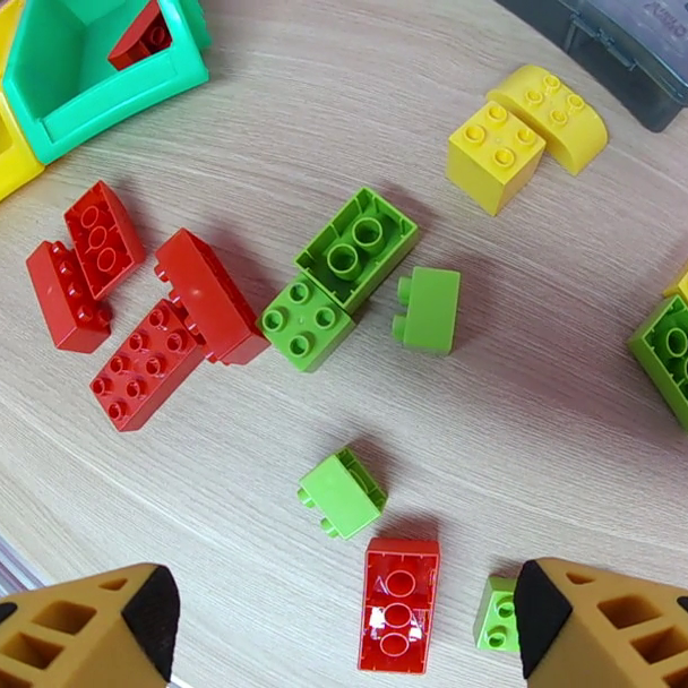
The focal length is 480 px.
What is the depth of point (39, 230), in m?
0.26
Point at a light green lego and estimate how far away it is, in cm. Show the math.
Pixel: (338, 486)
Opposite edges: (318, 465), (365, 526)
Size in the image = √((365 − 318)² + (526 − 465)²) = 77 px
True size ≈ 3.1 cm
Depth = focal length × true size / size in the image = 480 × 3.1 / 77 = 19.3 cm
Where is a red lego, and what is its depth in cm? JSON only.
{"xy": [402, 567], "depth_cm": 18.8}
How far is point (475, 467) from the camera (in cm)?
20.6
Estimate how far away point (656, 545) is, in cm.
18.5
